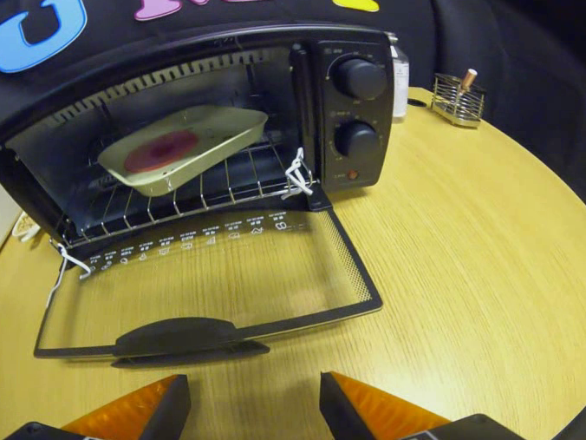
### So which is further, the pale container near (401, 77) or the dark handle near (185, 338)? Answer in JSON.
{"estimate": "pale container"}

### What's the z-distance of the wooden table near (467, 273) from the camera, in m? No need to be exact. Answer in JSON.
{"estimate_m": 0.21}

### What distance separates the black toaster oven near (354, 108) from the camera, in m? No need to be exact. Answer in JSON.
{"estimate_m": 0.21}

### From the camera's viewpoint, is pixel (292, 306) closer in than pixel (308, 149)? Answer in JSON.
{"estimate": true}

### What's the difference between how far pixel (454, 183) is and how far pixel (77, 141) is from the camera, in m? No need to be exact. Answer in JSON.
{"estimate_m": 0.07}

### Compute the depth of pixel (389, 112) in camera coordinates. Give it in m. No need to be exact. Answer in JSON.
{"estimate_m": 0.22}

